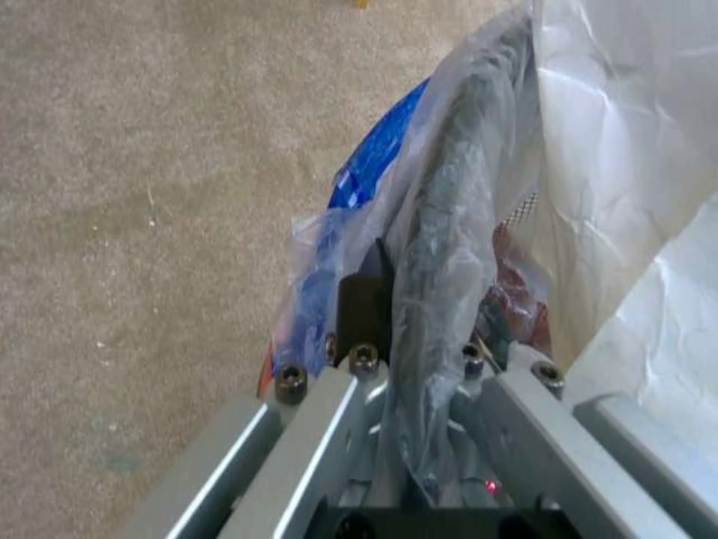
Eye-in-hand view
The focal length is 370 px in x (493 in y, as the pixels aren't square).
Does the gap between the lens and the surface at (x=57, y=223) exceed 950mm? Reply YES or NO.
NO.
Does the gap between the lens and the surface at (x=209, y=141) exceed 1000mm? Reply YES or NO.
NO.
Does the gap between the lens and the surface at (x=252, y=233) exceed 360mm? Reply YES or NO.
YES.
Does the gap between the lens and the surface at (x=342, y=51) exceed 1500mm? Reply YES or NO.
NO.
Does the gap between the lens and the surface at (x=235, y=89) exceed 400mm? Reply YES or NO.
YES.
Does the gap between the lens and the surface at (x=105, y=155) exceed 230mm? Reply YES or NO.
YES.
